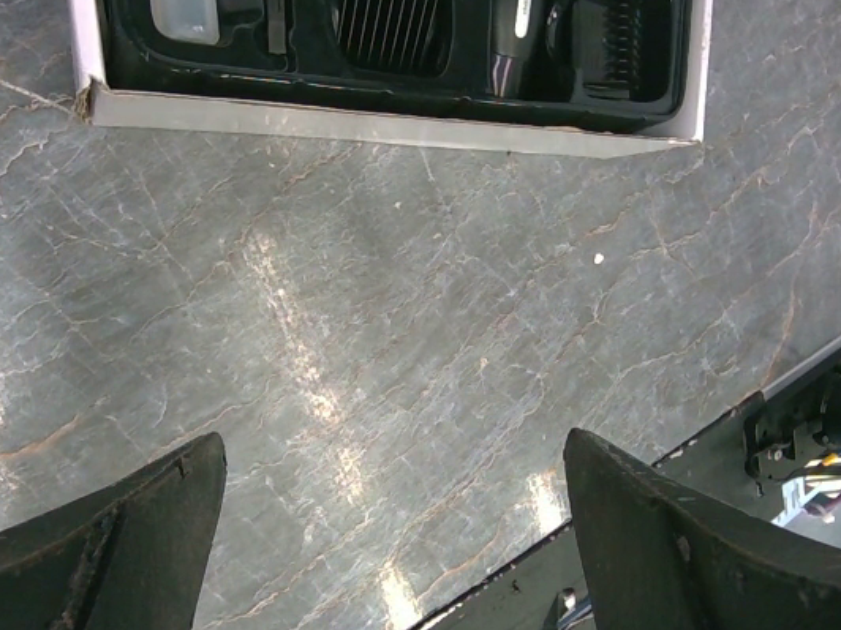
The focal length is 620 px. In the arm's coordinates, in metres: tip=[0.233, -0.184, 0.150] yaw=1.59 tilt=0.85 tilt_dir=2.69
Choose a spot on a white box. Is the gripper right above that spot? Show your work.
White box: pixel (105, 105)
Where the gripper would land: (249, 368)
Offset right in the image ≈ -0.053 m
Offset up in the image ≈ 0.097 m
Image right, in the arm's axes = (cos(yaw), sin(yaw)) = (cos(1.59), sin(1.59)) = (-0.019, 1.000)
Image up, in the arm's axes = (-sin(yaw), cos(yaw)) = (-1.000, -0.019)
Move = offset right * image right + offset up * image up = -0.053 * (-0.019, 1.000) + 0.097 * (-1.000, -0.019) = (-0.096, -0.055) m
Goal = tip + move = (0.233, -0.184) + (-0.096, -0.055) = (0.137, -0.239) m
Distance to move = sqrt((-0.096)^2 + (-0.055)^2) = 0.111 m
Lined up (within 0.02 m)? 0.111 >= 0.02, so no
